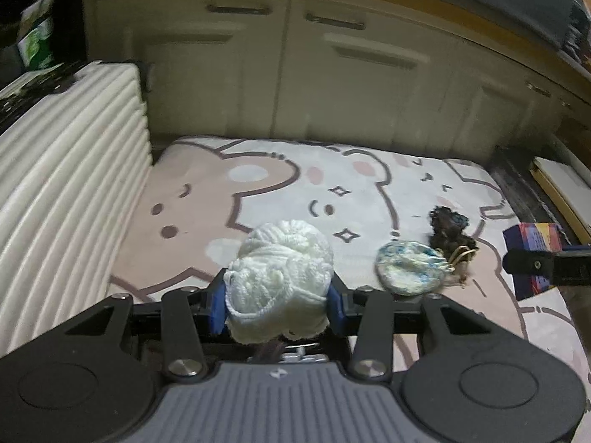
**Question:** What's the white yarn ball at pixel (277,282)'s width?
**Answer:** 4.4 centimetres

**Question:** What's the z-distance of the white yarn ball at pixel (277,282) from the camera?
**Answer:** 12.4 centimetres

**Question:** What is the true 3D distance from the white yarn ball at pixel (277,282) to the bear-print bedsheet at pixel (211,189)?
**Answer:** 38.3 centimetres

